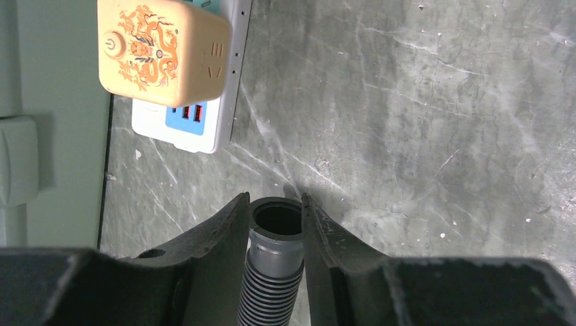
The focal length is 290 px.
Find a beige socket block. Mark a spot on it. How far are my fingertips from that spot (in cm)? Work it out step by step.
Where the fingertips would meet: at (275, 199), depth ≈ 14.9 cm
Beige socket block: at (162, 39), depth ≈ 15.6 cm
Forward = object depth − fingertip depth = 15.6 − 14.9 = 0.7 cm
Right of the fingertips ≈ -6.1 cm
Down from the fingertips ≈ -8.5 cm
Total distance = √(forward² + right² + down²) = √(0.7² + (-6.1)² + (-8.5)²) = 10.5 cm
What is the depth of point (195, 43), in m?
0.162
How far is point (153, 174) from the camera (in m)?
0.330
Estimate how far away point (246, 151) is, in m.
0.253
